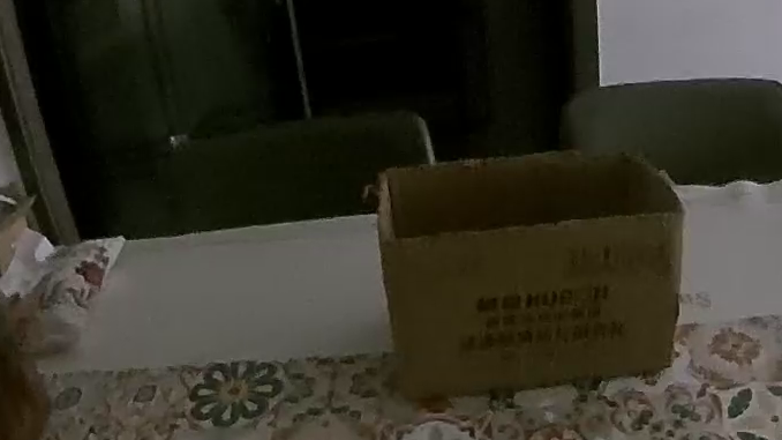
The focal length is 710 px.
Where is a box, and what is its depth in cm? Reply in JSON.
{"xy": [528, 276], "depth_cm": 53.3}
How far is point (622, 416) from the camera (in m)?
0.554
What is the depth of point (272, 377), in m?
0.645
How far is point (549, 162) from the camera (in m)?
0.638
